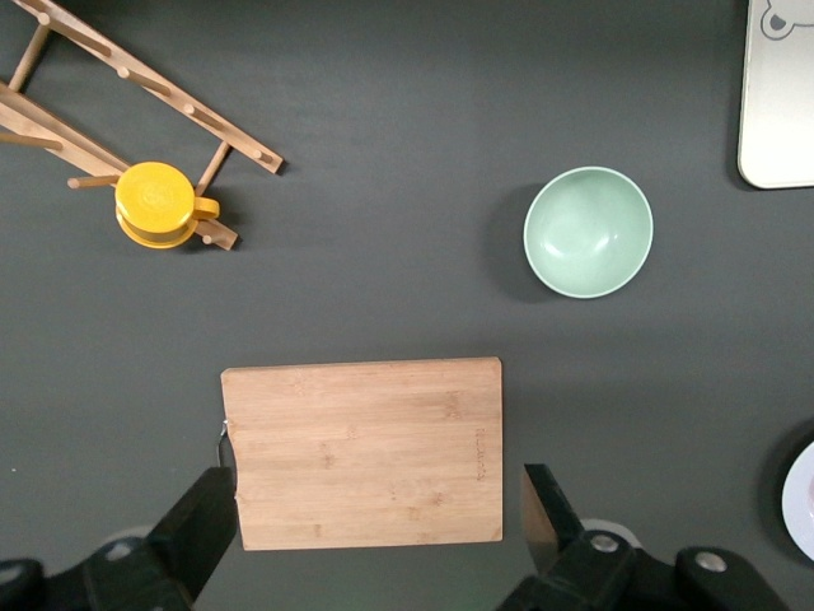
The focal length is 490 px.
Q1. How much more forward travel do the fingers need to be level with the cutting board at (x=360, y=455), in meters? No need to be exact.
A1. Around 0.42 meters.

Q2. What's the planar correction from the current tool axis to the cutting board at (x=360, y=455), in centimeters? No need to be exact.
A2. Left: 5 centimeters / down: 15 centimeters.

